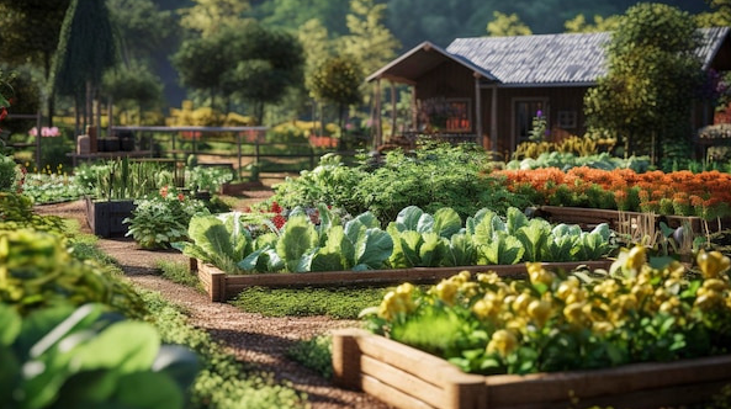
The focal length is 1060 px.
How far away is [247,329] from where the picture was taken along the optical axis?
7.02 meters

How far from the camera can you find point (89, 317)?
10.5ft

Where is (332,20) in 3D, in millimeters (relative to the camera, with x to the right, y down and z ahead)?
(-2456, -13598, 78181)

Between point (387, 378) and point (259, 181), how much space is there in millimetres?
17574

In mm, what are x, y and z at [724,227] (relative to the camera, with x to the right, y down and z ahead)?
(4107, 261, 12159)

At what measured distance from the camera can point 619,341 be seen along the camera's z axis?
486cm

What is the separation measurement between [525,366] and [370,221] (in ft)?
14.8

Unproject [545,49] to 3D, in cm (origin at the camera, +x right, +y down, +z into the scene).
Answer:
(526, -452, 3102)

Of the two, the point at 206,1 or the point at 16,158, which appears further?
the point at 206,1

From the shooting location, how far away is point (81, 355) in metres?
2.87

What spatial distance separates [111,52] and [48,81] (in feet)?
9.87

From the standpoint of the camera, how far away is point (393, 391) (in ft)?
16.5

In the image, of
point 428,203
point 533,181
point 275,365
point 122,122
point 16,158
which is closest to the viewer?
point 275,365

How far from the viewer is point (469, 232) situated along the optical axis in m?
9.26

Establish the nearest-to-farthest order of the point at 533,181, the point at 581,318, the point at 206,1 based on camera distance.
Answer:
the point at 581,318 < the point at 533,181 < the point at 206,1

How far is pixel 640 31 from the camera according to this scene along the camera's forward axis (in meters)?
25.0

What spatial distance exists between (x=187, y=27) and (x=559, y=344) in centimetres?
6638

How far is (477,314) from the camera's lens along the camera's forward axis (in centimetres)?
502

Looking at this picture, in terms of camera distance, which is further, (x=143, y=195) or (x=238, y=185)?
(x=238, y=185)

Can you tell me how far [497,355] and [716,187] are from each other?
8.83m

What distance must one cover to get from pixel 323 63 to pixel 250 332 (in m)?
32.0

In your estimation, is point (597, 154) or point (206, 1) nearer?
point (597, 154)

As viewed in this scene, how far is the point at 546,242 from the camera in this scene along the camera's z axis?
29.9ft
